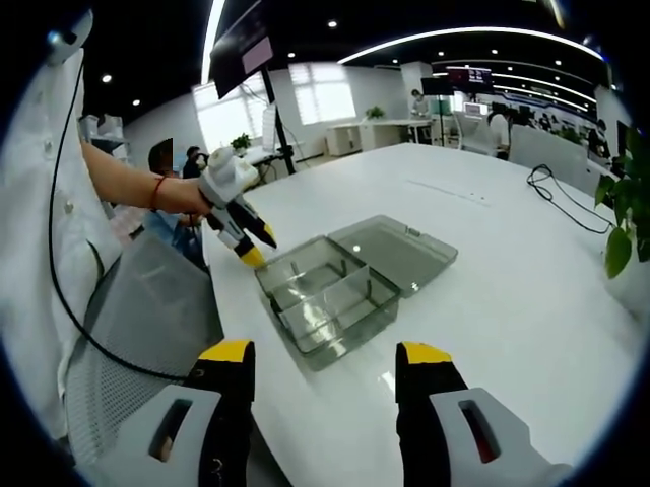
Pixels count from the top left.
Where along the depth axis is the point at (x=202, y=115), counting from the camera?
351.7 cm.
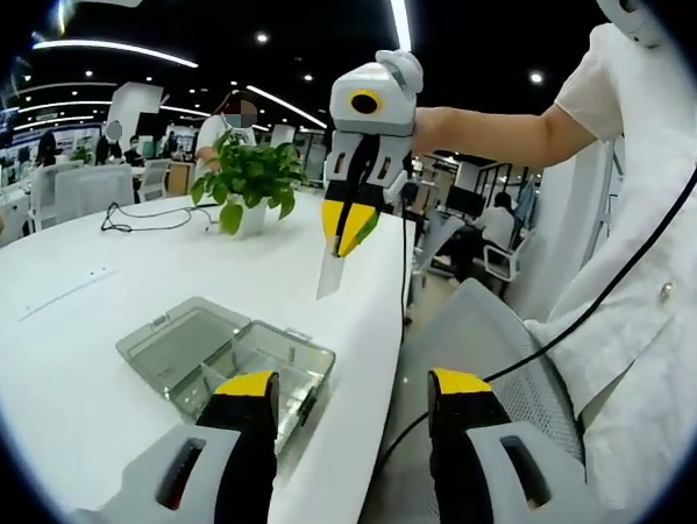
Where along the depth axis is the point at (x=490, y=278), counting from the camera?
256.0 cm.
